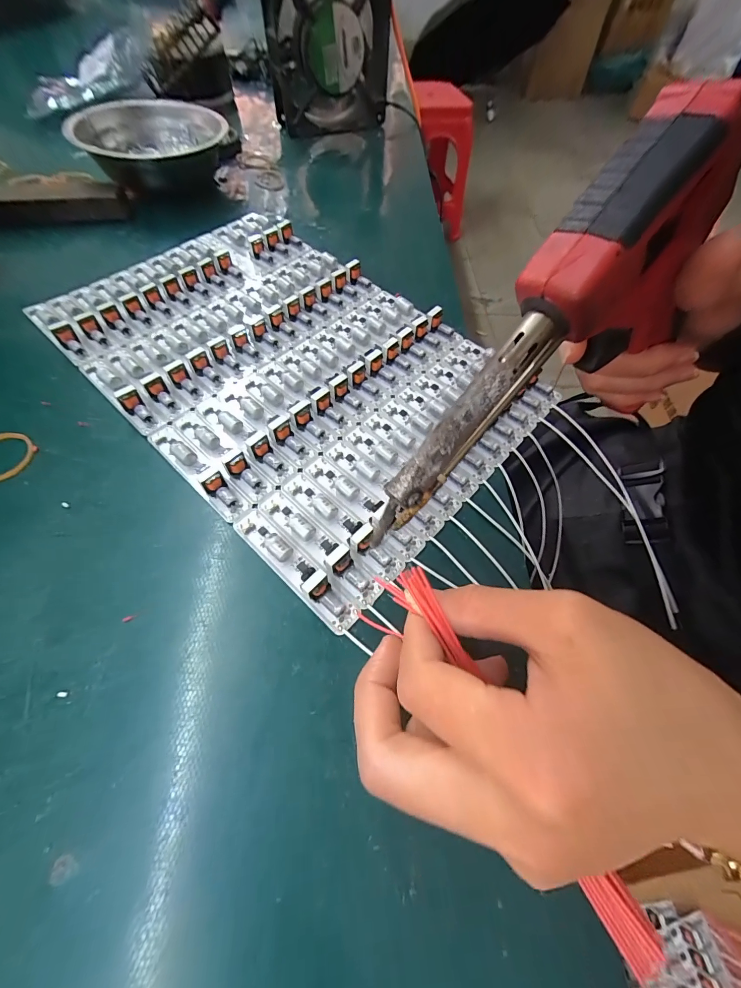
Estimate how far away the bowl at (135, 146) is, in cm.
35.4
